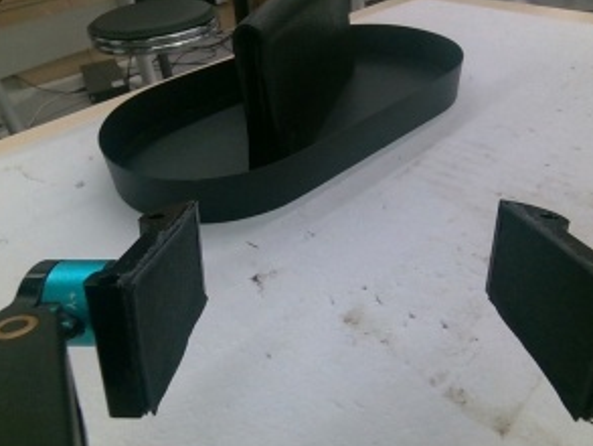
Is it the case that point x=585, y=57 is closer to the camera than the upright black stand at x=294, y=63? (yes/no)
No
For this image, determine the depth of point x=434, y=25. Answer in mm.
About 501 mm
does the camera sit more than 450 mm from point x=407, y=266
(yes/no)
No
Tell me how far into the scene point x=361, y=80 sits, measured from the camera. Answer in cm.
About 39 cm
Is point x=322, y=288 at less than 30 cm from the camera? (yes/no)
Yes
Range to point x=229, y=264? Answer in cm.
About 22 cm
